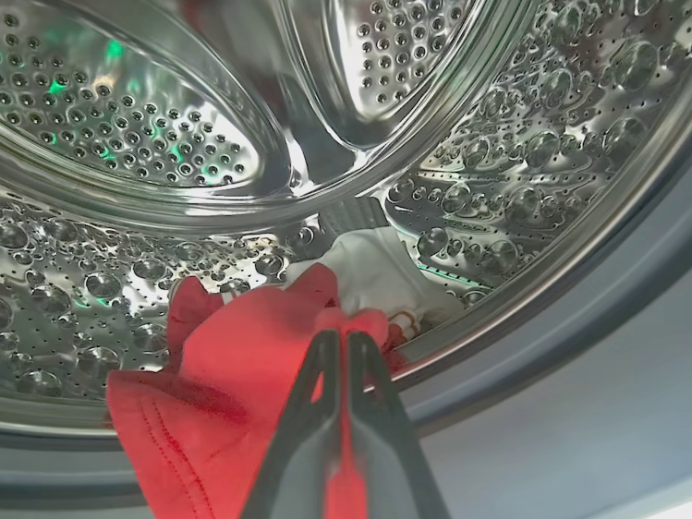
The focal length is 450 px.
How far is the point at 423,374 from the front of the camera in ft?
0.624

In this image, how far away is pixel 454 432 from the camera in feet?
0.545

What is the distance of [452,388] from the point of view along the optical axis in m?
0.177

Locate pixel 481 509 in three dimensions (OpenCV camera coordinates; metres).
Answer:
(0.044, 0.083, 0.146)

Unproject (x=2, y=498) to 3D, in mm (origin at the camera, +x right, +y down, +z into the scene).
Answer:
(-123, 86, 153)

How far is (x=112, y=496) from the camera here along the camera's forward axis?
0.173 meters

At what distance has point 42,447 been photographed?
0.173m

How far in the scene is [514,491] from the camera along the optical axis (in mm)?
144

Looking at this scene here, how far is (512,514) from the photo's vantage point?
141 millimetres

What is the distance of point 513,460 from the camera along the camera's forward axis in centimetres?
14.9

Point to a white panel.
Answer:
(378, 271)

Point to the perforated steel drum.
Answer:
(25, 245)
